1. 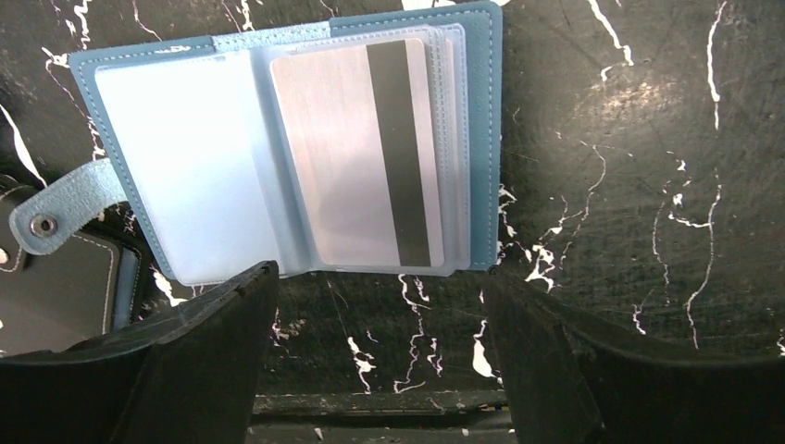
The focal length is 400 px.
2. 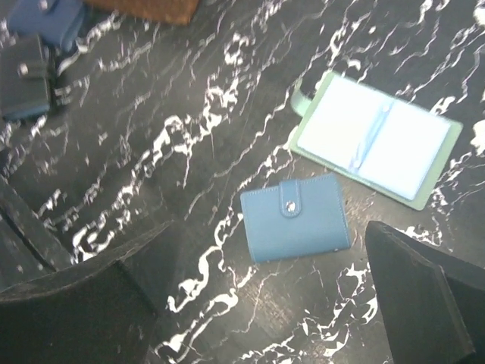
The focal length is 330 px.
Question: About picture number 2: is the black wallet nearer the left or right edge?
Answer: left

